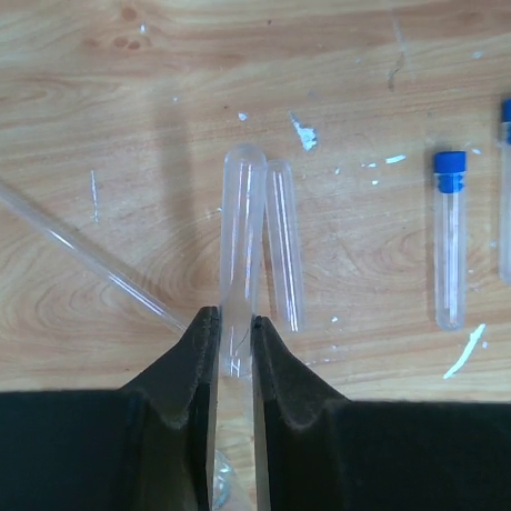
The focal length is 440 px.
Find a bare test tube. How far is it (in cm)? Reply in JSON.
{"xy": [246, 161], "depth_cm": 18.3}
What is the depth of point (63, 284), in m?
0.193
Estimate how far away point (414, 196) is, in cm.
19.7
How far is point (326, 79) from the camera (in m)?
0.181
